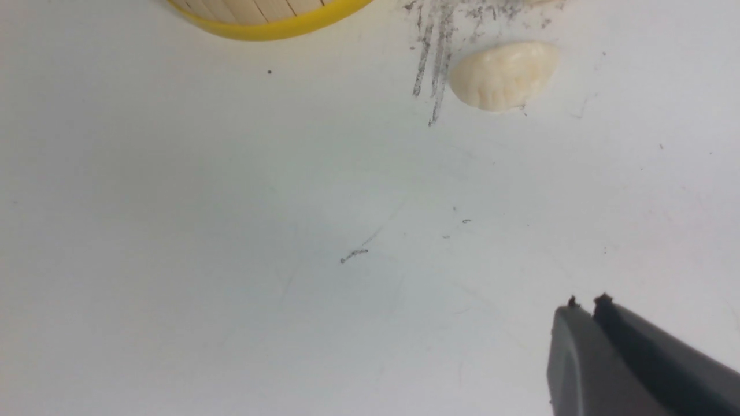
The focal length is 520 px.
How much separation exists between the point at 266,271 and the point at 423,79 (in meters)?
0.14

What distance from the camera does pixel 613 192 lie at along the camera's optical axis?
24.2 centimetres

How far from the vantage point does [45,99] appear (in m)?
0.38

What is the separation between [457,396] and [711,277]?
0.12 meters

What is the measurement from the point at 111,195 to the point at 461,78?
8.90 inches

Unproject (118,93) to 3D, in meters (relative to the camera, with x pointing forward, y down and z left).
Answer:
(0.356, -0.083, 0.170)

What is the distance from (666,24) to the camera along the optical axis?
0.26 m

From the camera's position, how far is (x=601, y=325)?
105 millimetres

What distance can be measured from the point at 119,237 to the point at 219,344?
0.326ft

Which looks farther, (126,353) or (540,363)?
(126,353)

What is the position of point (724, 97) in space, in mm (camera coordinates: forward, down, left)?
(239, -54, -161)

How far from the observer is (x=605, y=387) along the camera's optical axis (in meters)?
0.08

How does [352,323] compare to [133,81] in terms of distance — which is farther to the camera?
[133,81]

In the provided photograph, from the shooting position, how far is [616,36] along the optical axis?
26.2cm

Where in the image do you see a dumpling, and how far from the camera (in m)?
(503,75), 0.264 m

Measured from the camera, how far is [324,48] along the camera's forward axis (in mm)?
314

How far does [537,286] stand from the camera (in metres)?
0.24
